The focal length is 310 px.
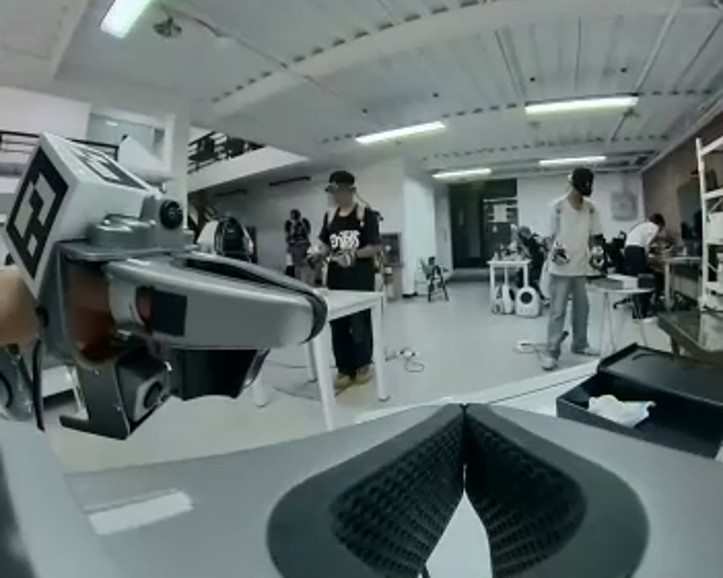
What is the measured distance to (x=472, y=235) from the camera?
16.966 feet

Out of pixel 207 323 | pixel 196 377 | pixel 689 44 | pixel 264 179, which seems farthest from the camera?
pixel 264 179

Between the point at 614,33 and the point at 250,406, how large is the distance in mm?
4236

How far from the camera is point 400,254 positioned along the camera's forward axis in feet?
17.70

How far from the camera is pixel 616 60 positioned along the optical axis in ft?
6.07

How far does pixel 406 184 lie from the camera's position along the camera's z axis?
204.88 inches

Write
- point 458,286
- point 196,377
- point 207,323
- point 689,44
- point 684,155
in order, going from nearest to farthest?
point 207,323 < point 196,377 < point 689,44 < point 684,155 < point 458,286

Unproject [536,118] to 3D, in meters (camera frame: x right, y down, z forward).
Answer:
(2.358, -2.438, 3.492)

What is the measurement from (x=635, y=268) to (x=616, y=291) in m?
1.56

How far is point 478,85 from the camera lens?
9.452ft

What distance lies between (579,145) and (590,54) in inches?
103.88

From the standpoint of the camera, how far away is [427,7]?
5.849 ft

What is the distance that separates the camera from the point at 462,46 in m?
2.19

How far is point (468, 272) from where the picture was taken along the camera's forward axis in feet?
17.47

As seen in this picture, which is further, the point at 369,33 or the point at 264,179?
the point at 264,179

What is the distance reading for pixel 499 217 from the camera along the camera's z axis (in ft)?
16.00

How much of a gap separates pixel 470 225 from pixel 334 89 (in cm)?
321.9

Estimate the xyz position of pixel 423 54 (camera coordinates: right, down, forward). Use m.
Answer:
(0.444, -2.190, 2.409)

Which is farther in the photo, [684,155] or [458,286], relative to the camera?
[458,286]

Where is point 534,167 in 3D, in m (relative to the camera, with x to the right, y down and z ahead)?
(2.886, -2.092, 4.492)

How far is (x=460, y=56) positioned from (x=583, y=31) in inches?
46.67

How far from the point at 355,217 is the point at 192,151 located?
267.16 inches
